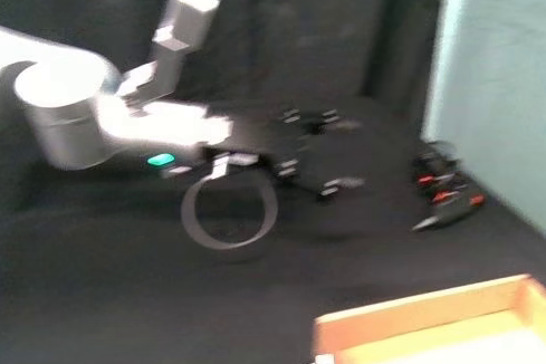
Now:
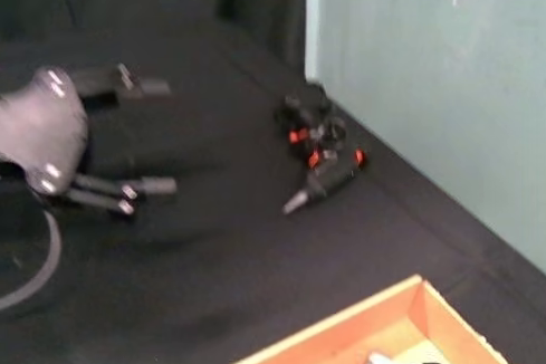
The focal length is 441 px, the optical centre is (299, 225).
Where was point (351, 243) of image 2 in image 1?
[466, 258]
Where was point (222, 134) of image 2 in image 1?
[367, 175]
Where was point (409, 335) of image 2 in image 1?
[509, 322]
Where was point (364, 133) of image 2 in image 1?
[478, 186]
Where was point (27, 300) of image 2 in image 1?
[238, 255]
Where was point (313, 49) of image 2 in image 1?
[431, 129]
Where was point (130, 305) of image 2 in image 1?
[304, 269]
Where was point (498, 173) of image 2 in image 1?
out of view
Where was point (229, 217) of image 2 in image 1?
[373, 228]
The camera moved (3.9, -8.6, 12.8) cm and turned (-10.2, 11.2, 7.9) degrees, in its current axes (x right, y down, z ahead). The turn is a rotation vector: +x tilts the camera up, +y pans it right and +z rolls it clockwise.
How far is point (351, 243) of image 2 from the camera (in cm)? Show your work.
In image 1: (466, 258)
Lens distortion: small
Corrected for the turn = (466, 258) rotated by (10.2, -11.2, -7.9) degrees = (371, 163)
Disparity in y = 163 − 243 = -80 px
Pixels from centre = 163 − 225 = -62 px
Depth = (focal length × move down − pixels from centre × move ahead) / disparity = (441 × (-8.6) − (-62) × 12.8) / (-80) = (-3792.6 − (-793.6)) / (-80) = -2999 / (-80) = 37.5 cm
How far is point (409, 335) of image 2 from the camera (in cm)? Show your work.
In image 1: (509, 322)
Lens distortion: small
Corrected for the turn = (509, 322) rotated by (10.2, -11.2, -7.9) degrees = (414, 217)
Disparity in y = 217 − 335 = -118 px
Pixels from centre = 217 − 225 = -8 px
Depth = (focal length × move down − pixels from centre × move ahead) / disparity = (441 × (-8.6) − (-8) × 12.8) / (-118) = (-3792.6 − (-102.4)) / (-118) = -3690.2 / (-118) = 31.3 cm
